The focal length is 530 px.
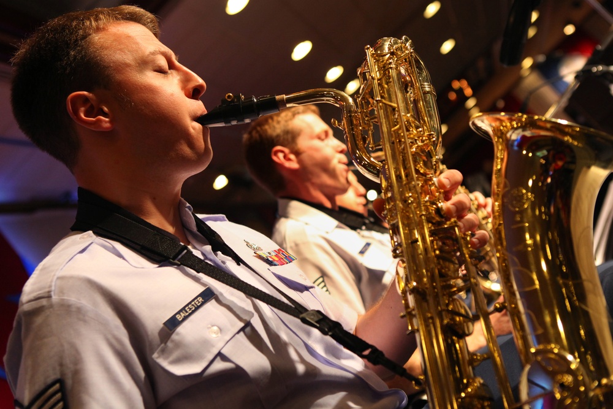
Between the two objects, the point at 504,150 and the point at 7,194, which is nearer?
the point at 504,150

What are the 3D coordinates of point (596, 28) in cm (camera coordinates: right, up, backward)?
(448, 272, -825)

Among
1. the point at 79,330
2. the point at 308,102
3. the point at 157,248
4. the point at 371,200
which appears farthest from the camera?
the point at 371,200

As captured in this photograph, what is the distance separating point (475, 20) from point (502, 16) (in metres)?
0.39

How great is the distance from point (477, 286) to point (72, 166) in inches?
51.4

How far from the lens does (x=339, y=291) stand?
8.47ft

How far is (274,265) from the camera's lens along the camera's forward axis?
71.6 inches

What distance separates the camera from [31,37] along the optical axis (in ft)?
5.91

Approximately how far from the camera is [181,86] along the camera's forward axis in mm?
1690

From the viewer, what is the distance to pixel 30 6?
8.15 ft

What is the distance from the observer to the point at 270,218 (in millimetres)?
5504

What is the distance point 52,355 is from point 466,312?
1033 millimetres

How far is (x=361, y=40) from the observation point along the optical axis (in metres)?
4.43

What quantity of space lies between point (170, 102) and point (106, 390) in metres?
0.84

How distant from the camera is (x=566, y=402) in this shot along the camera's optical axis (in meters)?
1.26

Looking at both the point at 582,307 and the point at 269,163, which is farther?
the point at 269,163

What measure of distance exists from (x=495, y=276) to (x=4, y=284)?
3.06 metres

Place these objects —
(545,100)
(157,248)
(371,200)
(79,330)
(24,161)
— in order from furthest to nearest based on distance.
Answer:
1. (545,100)
2. (371,200)
3. (24,161)
4. (157,248)
5. (79,330)

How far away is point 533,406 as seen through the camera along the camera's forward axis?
50.3 inches

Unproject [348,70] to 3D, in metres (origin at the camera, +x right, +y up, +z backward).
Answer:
(0.34, 1.10, -4.37)

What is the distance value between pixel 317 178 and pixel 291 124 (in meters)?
0.40

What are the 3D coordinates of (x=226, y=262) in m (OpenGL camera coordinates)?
(-0.24, -0.18, -1.63)
